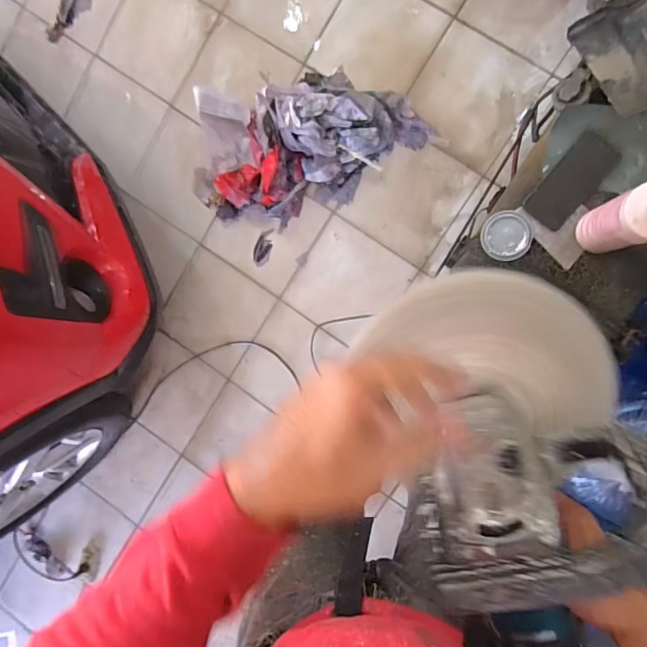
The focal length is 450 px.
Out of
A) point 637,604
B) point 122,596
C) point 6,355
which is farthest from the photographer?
point 6,355

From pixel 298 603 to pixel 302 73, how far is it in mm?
1269

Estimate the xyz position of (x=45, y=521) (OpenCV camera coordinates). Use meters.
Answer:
(-0.927, 0.662, 1.568)

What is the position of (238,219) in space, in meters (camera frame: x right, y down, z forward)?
(-0.244, -0.306, 1.330)

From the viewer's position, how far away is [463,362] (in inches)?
15.73

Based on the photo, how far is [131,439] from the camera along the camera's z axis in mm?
1476

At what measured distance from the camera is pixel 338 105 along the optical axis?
1.12m

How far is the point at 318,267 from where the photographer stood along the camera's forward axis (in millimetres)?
1297

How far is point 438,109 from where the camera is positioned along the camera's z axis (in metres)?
1.19

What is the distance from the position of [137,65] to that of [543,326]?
148.9 cm

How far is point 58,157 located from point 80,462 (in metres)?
0.89

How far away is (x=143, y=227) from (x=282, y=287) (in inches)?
19.90

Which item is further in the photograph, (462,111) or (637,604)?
(462,111)

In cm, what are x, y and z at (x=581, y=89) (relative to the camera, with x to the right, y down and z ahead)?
(45.0, -40.7, 74.5)

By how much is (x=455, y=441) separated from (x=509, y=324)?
4.50 inches

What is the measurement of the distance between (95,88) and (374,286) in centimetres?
106.3

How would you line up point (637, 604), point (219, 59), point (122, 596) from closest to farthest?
point (122, 596)
point (637, 604)
point (219, 59)

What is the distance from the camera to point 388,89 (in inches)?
47.52

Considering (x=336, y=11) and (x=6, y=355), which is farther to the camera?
(x=336, y=11)

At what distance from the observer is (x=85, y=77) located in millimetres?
1437

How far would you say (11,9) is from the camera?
152.1cm

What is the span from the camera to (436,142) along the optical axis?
1.19m
